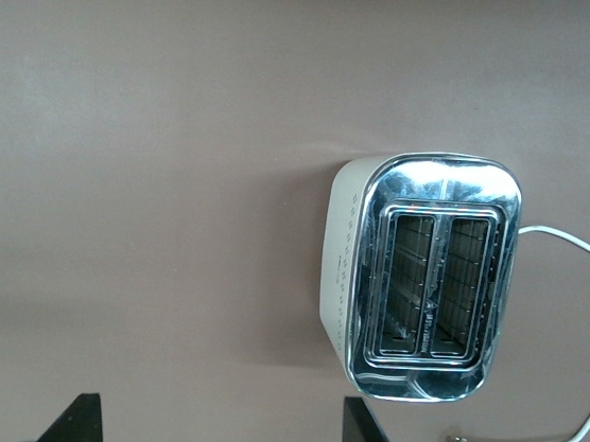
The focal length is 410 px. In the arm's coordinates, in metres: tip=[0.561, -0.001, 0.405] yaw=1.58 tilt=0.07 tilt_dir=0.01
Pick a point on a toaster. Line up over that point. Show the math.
Toaster: pixel (423, 225)
Going straight down, the gripper lands at: (242, 245)
Gap right in the image ≈ 0.178 m
Gap up in the image ≈ 0.043 m
Image right, in the arm's axes = (cos(yaw), sin(yaw)) = (cos(1.58), sin(1.58)) = (-0.009, 1.000)
Image up, in the arm's axes = (-sin(yaw), cos(yaw)) = (-1.000, -0.009)
Move = gap right × image right + gap up × image up = 0.178 × (-0.009, 1.000) + 0.043 × (-1.000, -0.009) = (-0.045, 0.178) m
Target = tip + move = (0.561, -0.001) + (-0.045, 0.178) = (0.516, 0.177) m
Distance to move = √((-0.045)² + 0.178²) = 0.184 m
Lined up to begin with (within 0.02 m)? 0.184 ≥ 0.02, so no
